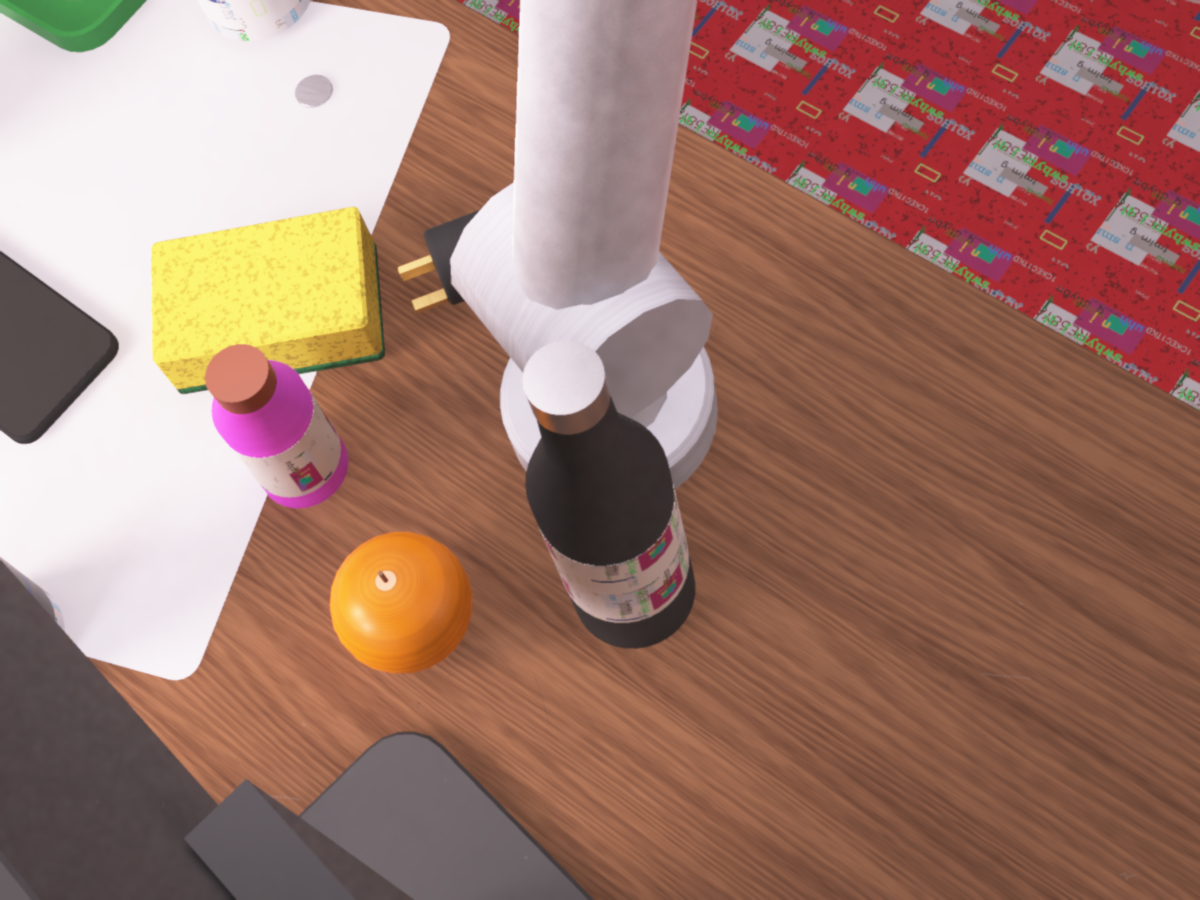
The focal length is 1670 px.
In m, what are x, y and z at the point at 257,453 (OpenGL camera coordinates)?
(-0.162, -0.002, -0.793)

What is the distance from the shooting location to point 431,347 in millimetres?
884

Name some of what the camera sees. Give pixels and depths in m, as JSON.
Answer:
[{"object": "sponge", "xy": [268, 296], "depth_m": 0.863}, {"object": "bottle", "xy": [605, 503], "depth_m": 0.660}]

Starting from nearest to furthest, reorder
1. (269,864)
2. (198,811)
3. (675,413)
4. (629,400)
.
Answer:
1. (269,864)
2. (198,811)
3. (629,400)
4. (675,413)

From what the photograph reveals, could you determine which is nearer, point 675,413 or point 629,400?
point 629,400

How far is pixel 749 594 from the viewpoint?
0.806 m

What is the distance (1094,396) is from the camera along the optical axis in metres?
0.824

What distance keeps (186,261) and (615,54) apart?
0.378 meters

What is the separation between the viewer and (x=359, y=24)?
38.53 inches

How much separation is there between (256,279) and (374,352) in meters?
0.071

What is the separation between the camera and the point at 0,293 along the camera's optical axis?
3.030 feet

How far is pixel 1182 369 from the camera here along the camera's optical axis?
5.809 ft

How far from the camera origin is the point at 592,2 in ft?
1.825

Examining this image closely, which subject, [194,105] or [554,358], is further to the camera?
[194,105]

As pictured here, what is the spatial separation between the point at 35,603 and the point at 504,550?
0.761 feet

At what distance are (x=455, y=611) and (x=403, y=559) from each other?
34mm

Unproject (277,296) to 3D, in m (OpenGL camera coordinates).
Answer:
(-0.166, 0.079, -0.862)

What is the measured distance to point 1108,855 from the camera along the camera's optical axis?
0.735 metres
